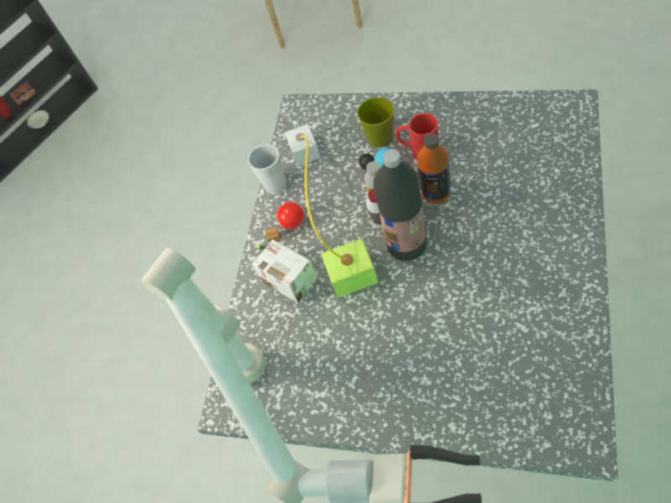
Determine the distance from pixel <349, 271> to the cup at <377, 115>. Give it in m.
0.45
Depth of pixel <227, 266> minus depth of the box at <285, 271> in m?
1.18
Check: the cup at <377, 115> nearer than 0.7 metres to camera?
No
